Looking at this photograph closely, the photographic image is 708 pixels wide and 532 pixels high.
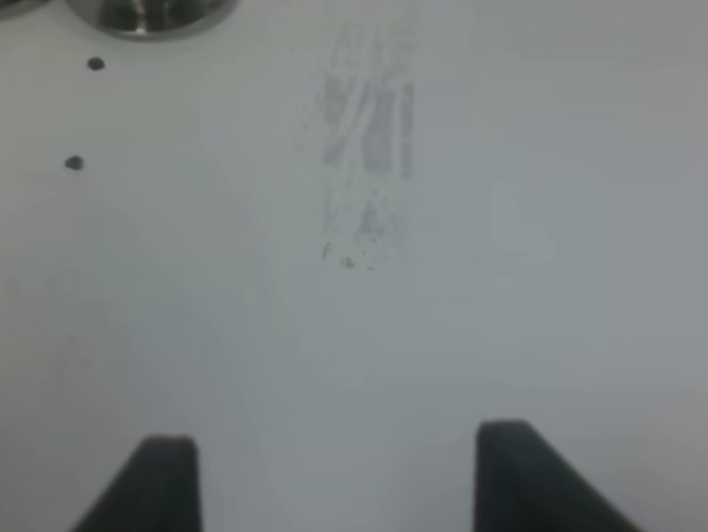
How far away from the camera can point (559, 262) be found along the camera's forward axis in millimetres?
452

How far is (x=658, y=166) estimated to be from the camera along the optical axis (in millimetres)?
493

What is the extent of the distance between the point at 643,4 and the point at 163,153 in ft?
0.93

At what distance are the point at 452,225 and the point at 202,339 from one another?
0.416 feet

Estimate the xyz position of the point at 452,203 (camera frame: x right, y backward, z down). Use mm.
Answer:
(45, -469, -29)

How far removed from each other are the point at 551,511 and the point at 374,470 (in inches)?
11.48

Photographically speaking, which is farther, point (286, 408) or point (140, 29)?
point (140, 29)

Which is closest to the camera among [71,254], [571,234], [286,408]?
[286,408]

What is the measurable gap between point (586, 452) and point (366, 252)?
0.403 feet

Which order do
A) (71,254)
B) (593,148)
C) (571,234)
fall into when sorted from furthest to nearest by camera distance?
(593,148) > (571,234) > (71,254)

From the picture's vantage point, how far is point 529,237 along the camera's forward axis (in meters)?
0.46

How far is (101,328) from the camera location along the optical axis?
1.348 feet

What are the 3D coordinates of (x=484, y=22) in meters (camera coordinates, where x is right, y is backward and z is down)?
(0.070, -0.552, -0.132)

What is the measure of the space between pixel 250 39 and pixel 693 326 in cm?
26.2

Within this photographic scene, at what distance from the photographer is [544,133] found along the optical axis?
1.647 ft

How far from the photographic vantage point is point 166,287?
0.43 m

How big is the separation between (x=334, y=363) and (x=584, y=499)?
314 mm

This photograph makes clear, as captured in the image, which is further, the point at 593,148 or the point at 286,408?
the point at 593,148

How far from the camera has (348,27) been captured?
0.54 m

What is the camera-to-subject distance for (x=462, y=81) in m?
0.52

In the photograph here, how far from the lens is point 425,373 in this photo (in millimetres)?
411

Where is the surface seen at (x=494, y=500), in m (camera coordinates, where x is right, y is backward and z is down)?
(0.015, -0.108, 0.024)

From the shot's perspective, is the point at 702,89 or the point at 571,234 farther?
the point at 702,89
